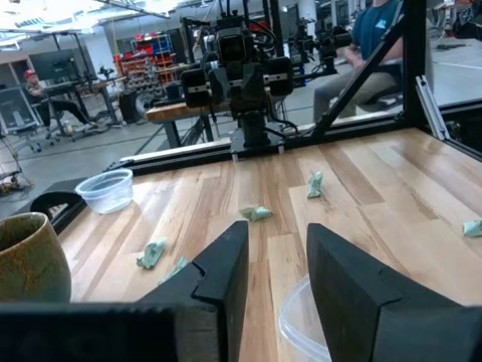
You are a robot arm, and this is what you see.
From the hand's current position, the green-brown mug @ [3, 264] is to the left.
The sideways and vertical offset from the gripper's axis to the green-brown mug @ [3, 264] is 9.3 inches left and 4.5 inches down.
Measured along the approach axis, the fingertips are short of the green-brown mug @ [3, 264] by 6.0 inches.
